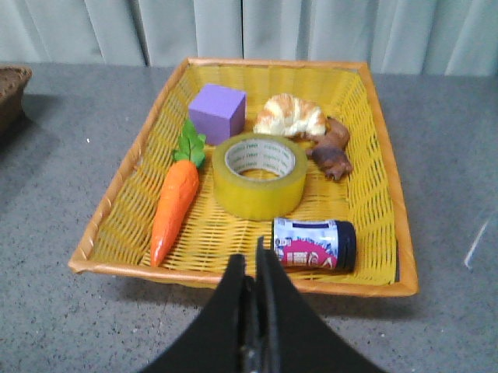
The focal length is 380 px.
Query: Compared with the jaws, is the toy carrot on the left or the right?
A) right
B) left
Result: B
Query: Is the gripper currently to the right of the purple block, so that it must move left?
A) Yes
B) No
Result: A
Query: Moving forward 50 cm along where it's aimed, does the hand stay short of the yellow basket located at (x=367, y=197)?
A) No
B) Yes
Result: A
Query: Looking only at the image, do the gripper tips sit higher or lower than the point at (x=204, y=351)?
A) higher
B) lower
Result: A
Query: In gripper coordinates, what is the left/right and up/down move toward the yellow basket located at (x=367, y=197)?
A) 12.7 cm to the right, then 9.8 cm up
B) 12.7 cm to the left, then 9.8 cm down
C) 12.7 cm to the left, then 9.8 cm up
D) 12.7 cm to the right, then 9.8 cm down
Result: D
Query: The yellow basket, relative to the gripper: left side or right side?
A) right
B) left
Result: A
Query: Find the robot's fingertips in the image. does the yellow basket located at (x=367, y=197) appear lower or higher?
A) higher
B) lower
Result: A
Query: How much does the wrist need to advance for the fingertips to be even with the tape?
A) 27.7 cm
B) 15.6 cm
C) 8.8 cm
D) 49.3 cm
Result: A
